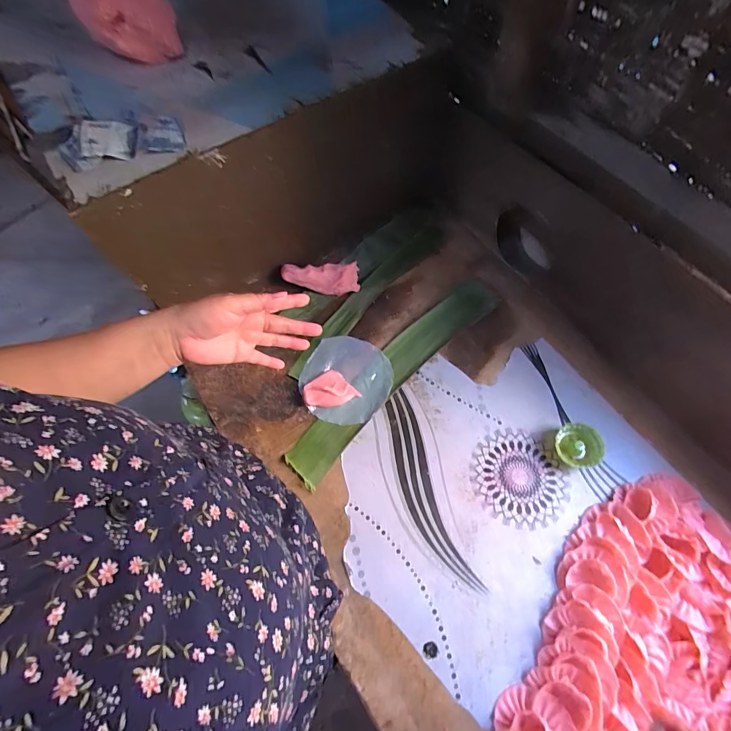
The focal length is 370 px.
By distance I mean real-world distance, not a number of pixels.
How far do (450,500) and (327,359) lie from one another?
0.911 ft

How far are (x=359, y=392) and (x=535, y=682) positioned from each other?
1.328ft

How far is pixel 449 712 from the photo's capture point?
38.4cm

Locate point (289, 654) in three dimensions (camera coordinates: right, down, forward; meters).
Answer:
(-0.047, 0.183, 0.229)

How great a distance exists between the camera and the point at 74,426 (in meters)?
0.246

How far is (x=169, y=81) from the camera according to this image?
529mm

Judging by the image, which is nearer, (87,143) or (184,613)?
(184,613)

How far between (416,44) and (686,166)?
1.337 ft

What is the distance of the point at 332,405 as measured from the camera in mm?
555

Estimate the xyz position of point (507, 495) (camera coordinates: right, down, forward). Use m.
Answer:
(0.192, 0.176, 0.481)

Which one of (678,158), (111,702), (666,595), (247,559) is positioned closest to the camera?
(111,702)

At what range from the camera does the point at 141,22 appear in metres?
0.504

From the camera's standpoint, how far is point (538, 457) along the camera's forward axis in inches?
19.77

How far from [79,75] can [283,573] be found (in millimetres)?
683

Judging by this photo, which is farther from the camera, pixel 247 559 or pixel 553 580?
pixel 553 580

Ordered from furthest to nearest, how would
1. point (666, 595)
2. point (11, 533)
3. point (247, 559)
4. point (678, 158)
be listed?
point (678, 158), point (666, 595), point (247, 559), point (11, 533)

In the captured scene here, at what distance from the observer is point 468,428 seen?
0.528 m

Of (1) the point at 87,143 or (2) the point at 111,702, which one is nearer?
(2) the point at 111,702

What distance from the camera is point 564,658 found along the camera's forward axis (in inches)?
14.98

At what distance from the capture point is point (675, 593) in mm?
392

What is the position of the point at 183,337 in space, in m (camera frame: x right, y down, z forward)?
(-0.168, -0.024, 0.363)

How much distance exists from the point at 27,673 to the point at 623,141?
798mm

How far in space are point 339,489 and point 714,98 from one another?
69.1 centimetres
